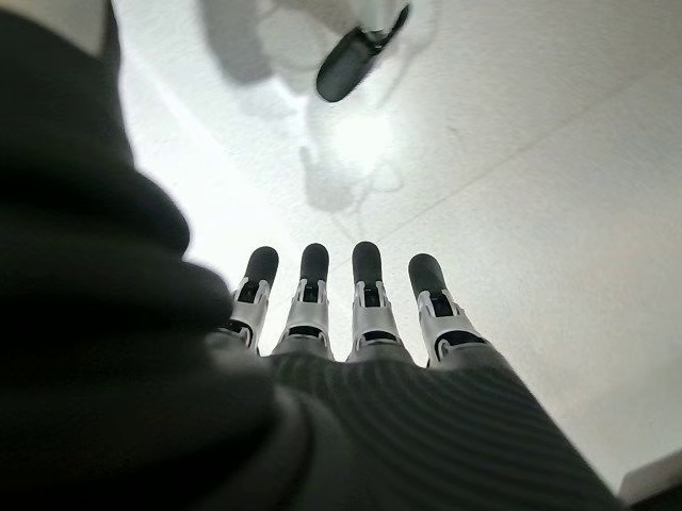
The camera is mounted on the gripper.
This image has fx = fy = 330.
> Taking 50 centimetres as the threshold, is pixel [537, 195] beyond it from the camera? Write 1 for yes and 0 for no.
1
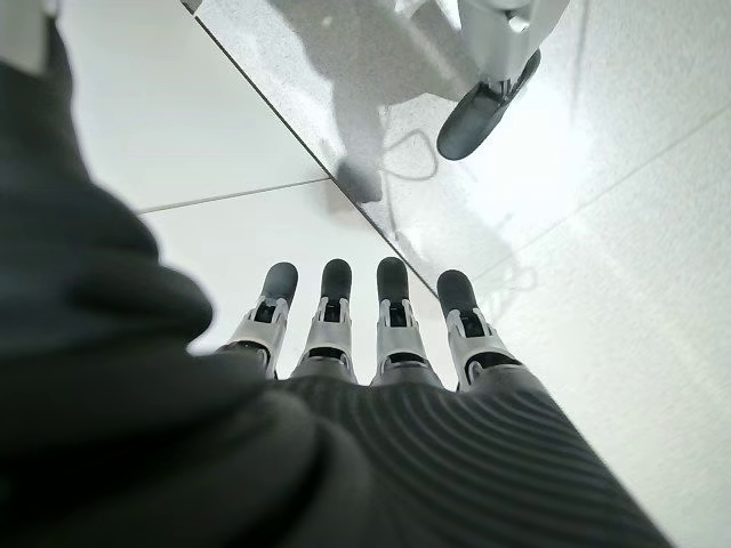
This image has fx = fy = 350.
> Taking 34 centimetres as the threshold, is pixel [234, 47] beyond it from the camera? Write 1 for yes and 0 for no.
1
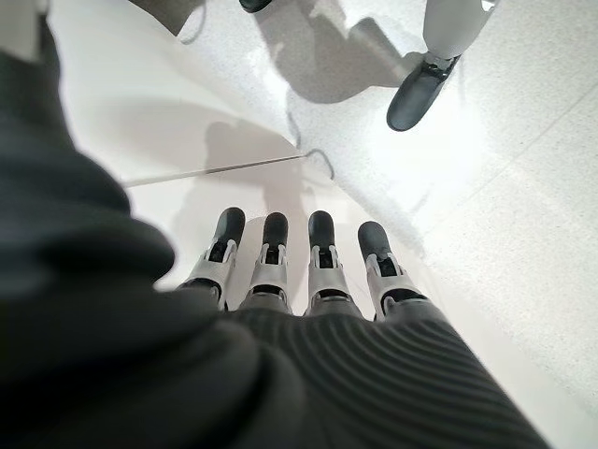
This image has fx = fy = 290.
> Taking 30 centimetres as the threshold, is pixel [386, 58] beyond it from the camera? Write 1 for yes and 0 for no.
1
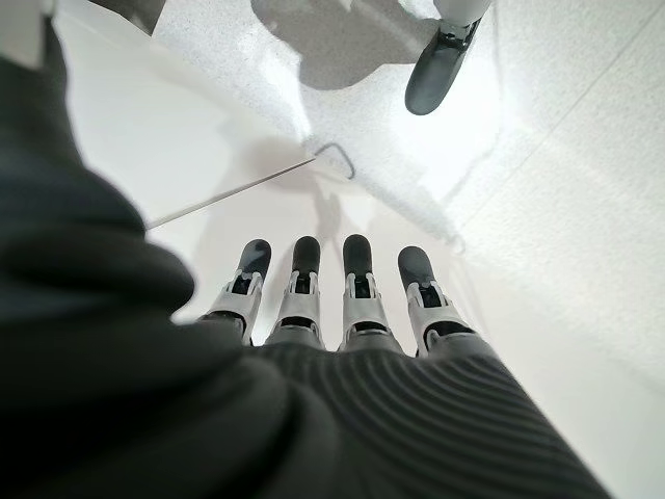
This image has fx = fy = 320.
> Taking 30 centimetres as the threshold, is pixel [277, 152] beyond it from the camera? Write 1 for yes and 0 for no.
1
